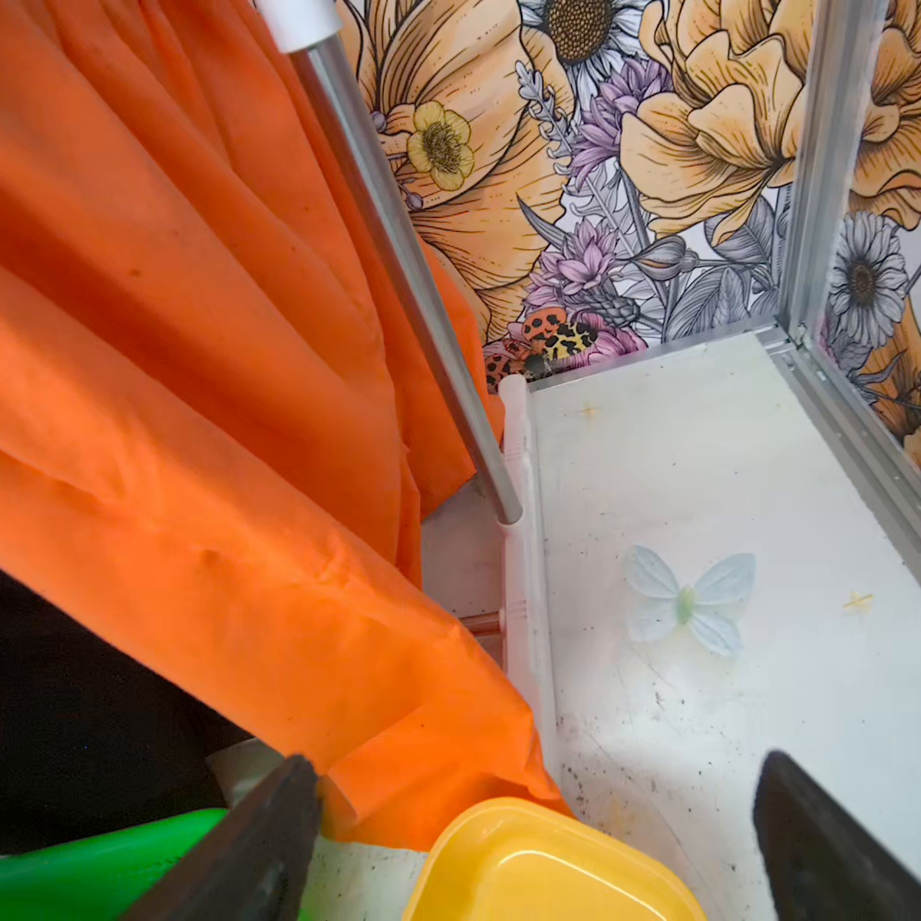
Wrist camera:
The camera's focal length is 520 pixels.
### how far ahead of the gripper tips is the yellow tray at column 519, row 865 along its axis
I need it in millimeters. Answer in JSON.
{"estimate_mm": 130}

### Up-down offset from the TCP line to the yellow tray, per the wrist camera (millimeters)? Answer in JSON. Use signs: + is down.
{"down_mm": 263}

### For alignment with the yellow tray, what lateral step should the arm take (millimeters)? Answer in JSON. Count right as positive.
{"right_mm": -11}

